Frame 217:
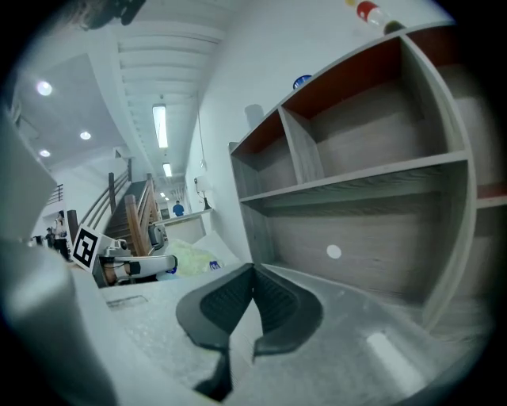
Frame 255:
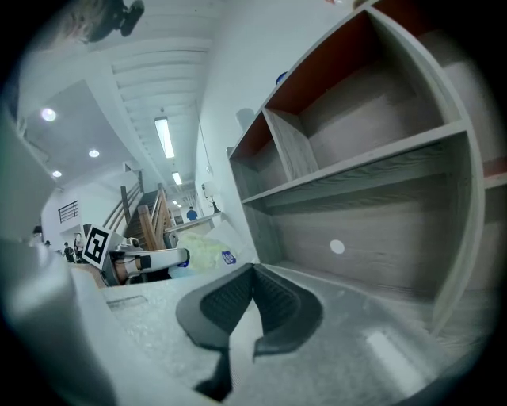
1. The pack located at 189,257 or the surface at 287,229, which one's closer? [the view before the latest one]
The pack located at 189,257
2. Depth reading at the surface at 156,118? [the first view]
Approximately 1231 millimetres
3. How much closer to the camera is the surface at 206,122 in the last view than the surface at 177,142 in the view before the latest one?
1209 millimetres
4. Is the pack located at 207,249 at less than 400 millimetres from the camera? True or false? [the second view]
True
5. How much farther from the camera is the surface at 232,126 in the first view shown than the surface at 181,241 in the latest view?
517 millimetres
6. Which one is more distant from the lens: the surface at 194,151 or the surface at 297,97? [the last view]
The surface at 194,151
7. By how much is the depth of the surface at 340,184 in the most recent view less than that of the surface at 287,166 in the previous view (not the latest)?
164 millimetres
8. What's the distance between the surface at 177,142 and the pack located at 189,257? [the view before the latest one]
Approximately 3256 millimetres
